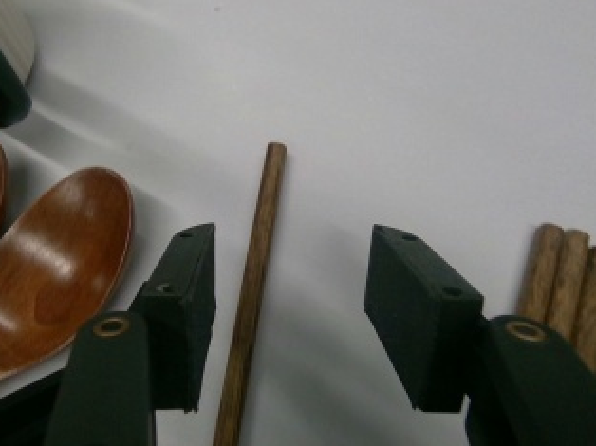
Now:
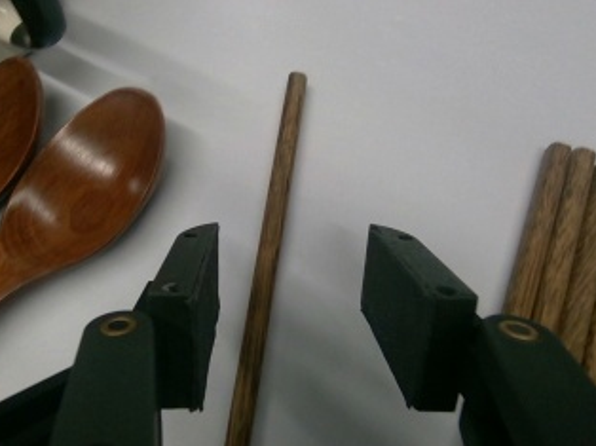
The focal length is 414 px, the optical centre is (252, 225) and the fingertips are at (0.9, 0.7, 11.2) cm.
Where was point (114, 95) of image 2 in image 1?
[80, 176]
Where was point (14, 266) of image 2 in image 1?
out of view
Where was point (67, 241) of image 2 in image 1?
[30, 336]
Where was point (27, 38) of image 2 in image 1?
out of view
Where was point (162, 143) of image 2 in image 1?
[131, 224]
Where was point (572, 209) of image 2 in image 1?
[564, 301]
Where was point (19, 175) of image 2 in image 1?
out of view
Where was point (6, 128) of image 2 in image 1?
out of view
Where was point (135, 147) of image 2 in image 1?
[103, 229]
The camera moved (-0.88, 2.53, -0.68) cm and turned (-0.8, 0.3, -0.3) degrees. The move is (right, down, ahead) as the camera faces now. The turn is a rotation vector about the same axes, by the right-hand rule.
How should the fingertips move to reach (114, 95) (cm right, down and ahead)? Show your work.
In image 1: (80, 176)
Lens distortion: small
With the camera's turn undone = (80, 176) rotated by (0.8, -0.3, 0.3) degrees = (77, 169)
Shift in y = 169 - 95 = 74 px
Pixels from centre = 169 - 225 = -56 px
Depth = (focal length * move down - pixels from centre * move ahead) / shift = (414 * 2.53 - (-56) * (-0.68)) / 74 = (1047.42 - 38.08) / 74 = 1009.34 / 74 = 13.6 cm
Right of the camera = (x - centre x) * depth / focal length = (114 - 252) * 13.6 / 414 = -4.5 cm
Down from the camera = (y - centre y) * depth / focal length = (95 - 225) * 13.6 / 414 = -4.3 cm
Offset = (right, down, depth) - fingertips = (-4.5, -4.3, 13.6) - (0.9, 0.7, 11.2) = (-5.4, -5.0, 2.4) cm
Between the fingers? no
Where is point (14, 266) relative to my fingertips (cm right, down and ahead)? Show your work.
In image 1: out of view, so can't triangulate
Depth: about 11.8 cm
Right of the camera = (x - centre x) * depth / focal length = (14 - 252) * 11.8 / 414 = -6.8 cm
Down from the camera = (y - centre y) * depth / focal length = (266 - 225) * 11.8 / 414 = 1.2 cm
Offset = (right, down, depth) - fingertips = (-6.8, 1.2, 11.8) - (0.9, 0.7, 11.2) = (-7.7, 0.5, 0.6) cm
Between the fingers? no
